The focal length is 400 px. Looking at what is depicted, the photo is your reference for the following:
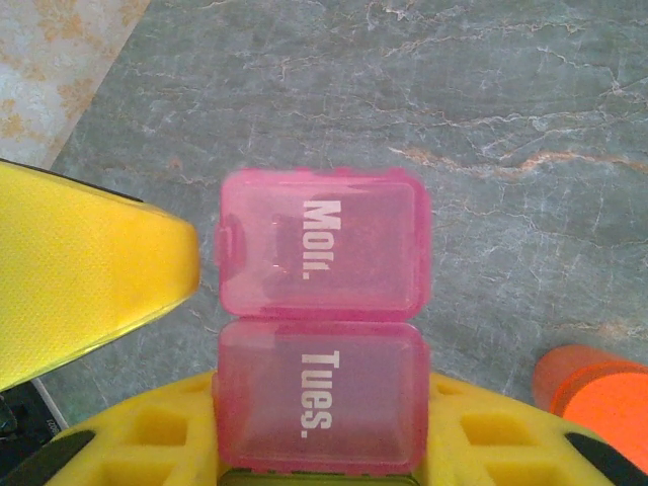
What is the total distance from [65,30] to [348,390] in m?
0.58

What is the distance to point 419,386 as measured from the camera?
0.07 m

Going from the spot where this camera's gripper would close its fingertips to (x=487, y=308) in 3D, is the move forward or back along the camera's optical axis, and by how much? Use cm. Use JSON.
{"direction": "forward", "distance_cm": 16.4}

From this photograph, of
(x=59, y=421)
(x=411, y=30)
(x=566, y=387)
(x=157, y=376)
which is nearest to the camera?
(x=566, y=387)

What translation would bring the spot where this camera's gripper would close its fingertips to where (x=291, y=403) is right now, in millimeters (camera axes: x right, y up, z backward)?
(-7, 5, 21)

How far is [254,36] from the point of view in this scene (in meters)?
0.38

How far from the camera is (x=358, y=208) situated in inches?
2.87

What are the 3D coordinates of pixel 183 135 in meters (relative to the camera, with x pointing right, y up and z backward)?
(-0.143, 0.104, -0.392)

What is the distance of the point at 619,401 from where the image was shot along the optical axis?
0.14m

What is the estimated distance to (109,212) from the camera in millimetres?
88

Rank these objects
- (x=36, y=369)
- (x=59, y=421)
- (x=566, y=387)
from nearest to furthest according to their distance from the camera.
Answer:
(x=36, y=369) → (x=566, y=387) → (x=59, y=421)

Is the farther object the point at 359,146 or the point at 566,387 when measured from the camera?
the point at 359,146

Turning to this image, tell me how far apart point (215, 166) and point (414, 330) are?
12.99 inches

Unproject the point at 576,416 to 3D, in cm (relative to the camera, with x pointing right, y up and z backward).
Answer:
(8.9, -6.3, -14.0)

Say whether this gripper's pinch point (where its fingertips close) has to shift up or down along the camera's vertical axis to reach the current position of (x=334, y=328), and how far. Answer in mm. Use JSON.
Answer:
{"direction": "up", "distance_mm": 19}

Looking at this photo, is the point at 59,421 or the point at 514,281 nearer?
the point at 514,281

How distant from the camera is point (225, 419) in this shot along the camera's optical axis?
0.07 metres

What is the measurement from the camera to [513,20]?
28.3 cm

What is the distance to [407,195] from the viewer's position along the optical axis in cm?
7.3

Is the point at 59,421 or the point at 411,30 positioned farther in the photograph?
the point at 59,421

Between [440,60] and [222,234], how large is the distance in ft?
0.93

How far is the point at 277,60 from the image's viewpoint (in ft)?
1.19

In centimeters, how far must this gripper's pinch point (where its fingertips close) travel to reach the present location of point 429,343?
19.0

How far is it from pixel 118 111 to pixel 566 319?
468mm

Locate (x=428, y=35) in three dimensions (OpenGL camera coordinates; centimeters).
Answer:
(7.9, 15.9, -30.7)

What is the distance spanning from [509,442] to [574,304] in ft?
0.68

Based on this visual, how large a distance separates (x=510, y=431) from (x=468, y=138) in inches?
9.70
